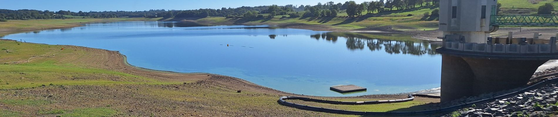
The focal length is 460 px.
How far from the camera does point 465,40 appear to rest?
2048cm

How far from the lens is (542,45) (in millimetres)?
17188

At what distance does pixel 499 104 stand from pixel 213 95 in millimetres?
13180

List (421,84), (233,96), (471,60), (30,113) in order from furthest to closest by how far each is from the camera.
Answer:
(421,84) > (233,96) > (471,60) > (30,113)

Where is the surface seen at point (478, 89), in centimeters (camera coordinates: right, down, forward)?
(828, 131, 1895)

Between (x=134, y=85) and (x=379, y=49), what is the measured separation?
4391 cm

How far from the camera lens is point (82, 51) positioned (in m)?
56.5

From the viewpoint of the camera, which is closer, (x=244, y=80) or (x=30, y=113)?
(x=30, y=113)

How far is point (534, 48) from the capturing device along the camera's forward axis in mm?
17047

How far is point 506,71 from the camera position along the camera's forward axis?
58.1 feet

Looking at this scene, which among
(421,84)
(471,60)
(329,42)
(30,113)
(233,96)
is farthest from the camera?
(329,42)

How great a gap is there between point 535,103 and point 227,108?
10716 mm

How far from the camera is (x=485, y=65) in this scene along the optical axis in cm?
1830

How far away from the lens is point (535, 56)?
668 inches

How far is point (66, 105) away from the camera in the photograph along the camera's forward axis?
56.3ft

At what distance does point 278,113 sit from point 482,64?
849 centimetres

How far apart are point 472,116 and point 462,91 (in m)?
6.24

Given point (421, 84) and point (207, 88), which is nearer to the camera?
point (207, 88)

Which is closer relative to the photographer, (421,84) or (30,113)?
(30,113)

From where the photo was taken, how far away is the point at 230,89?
28812mm

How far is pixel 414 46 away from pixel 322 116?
173 feet

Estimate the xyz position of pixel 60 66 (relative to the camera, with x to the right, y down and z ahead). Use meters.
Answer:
(-18.47, 0.71, 38.66)

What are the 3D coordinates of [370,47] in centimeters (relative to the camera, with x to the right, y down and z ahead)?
(1329, -160, 6650)
